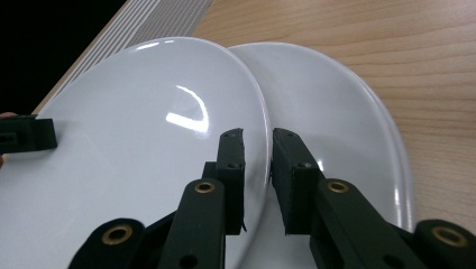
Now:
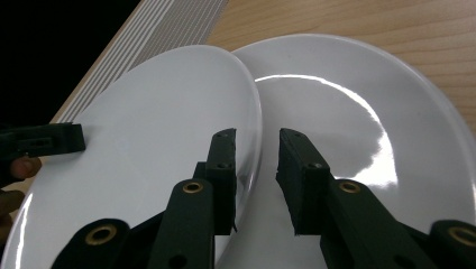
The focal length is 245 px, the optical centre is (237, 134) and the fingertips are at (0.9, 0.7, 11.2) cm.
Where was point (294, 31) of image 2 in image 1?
[267, 39]
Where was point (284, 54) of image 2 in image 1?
[252, 60]
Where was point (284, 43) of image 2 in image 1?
[253, 50]
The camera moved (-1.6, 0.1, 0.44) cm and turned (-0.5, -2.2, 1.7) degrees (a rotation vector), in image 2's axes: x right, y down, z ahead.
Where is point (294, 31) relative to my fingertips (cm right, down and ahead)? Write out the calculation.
In image 1: (267, 39)
Lens distortion: small
With the camera's turn undone = (267, 39) rotated by (0.5, 2.2, -1.7) degrees = (274, 35)
Disparity in x = 274 - 294 = -20 px
Pixels from centre = 274 - 237 = 37 px
Depth = (focal length * move right - pixels from centre * move ahead) / disparity = (245 * (-1.6) - 37 * 0.44) / (-20) = (-392 - 16.28) / (-20) = -408.28 / (-20) = 20.4 cm
Right of the camera = (x - centre x) * depth / focal length = (294 - 237) * 20.4 / 245 = 4.7 cm
Down from the camera = (y - centre y) * depth / focal length = (31 - 134) * 20.4 / 245 = -8.6 cm
From the fingertips = (right, down, depth) - fingertips = (4.7, -8.6, 20.4) - (0.9, 0.7, 11.2) = (3.8, -9.3, 9.2) cm
Would closing now pinch that exact spot? no
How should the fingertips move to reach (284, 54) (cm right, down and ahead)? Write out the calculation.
In image 1: (252, 60)
Lens distortion: small
With the camera's turn undone = (252, 60) rotated by (0.5, 2.2, -1.7) degrees = (259, 57)
Disparity in x = 259 - 284 = -25 px
Pixels from centre = 259 - 237 = 22 px
Depth = (focal length * move right - pixels from centre * move ahead) / disparity = (245 * (-1.6) - 22 * 0.44) / (-25) = (-392 - 9.68) / (-25) = -401.68 / (-25) = 16.1 cm
Right of the camera = (x - centre x) * depth / focal length = (284 - 237) * 16.1 / 245 = 3.1 cm
Down from the camera = (y - centre y) * depth / focal length = (54 - 134) * 16.1 / 245 = -5.3 cm
From the fingertips = (right, down, depth) - fingertips = (3.1, -5.3, 16.1) - (0.9, 0.7, 11.2) = (2.2, -6.0, 4.9) cm
Would closing now pinch that exact spot? no
